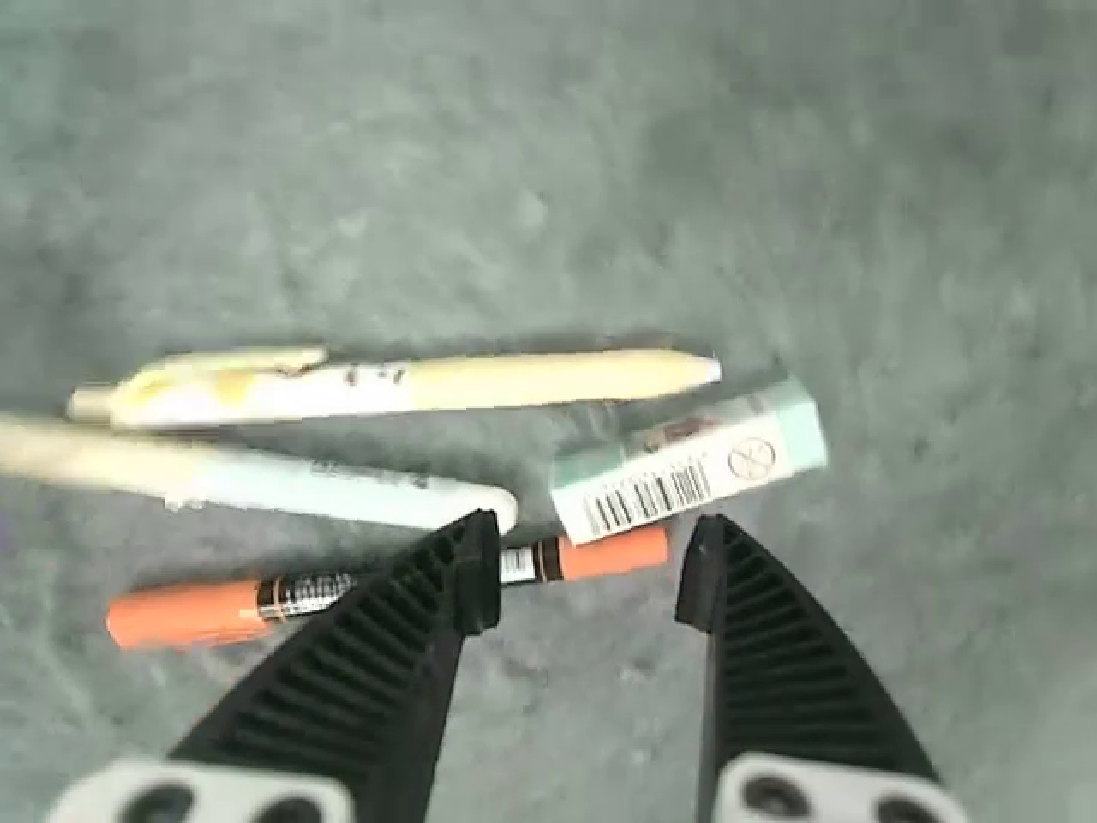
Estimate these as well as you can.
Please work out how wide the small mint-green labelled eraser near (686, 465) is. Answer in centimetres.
2.0
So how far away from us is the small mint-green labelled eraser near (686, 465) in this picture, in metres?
0.170
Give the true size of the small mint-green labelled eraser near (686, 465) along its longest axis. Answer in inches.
2.4
